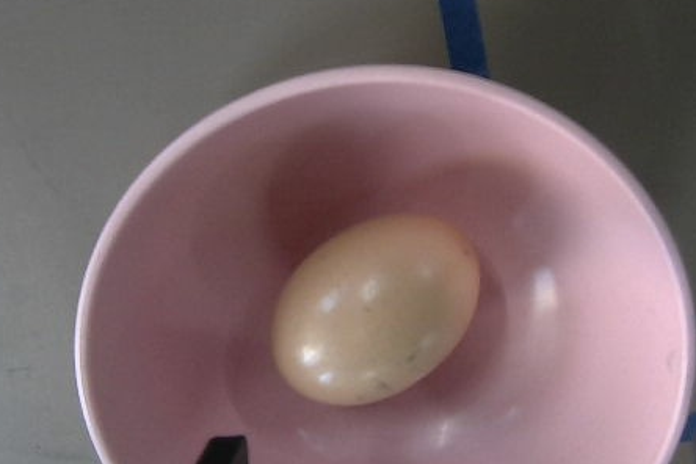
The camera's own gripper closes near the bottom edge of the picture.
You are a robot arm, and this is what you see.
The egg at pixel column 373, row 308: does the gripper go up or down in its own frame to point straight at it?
Go up.
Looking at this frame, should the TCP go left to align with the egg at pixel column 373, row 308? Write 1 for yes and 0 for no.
1
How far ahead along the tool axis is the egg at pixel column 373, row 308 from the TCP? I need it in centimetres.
The egg at pixel column 373, row 308 is 2.0 cm ahead.
